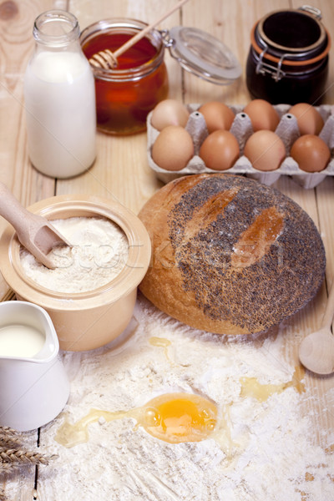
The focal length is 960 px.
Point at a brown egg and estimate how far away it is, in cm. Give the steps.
Pixel: (265, 150)
Opposite edges: (250, 136), (279, 165)
Size in pixels = √((279 − 250)² + (165 − 136)²) = 41 px
Physical size ≈ 4.5 cm
Distance = focal length × physical size ÷ size in pixels = 960 × 4.5 ÷ 41 = 105.4 cm
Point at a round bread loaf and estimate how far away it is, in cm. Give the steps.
Pixel: (229, 254)
Opposite edges: (142, 220), (322, 279)
Size in pixels = √((322 − 142)² + (279 − 220)²) = 189 px
Physical size ≈ 19.2 cm
Distance = focal length × physical size ÷ size in pixels = 960 × 19.2 ÷ 189 = 97.5 cm
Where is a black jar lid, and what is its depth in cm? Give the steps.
Pixel: (291, 37)
Opposite edges: (250, 35), (330, 39)
Size in pixels = √((330 − 250)² + (39 − 35)²) = 80 px
Physical size ≈ 9.3 cm
Distance = focal length × physical size ÷ size in pixels = 960 × 9.3 ÷ 80 = 111.6 cm
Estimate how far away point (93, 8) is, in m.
1.277
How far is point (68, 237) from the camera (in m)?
0.962
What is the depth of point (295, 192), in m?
1.114
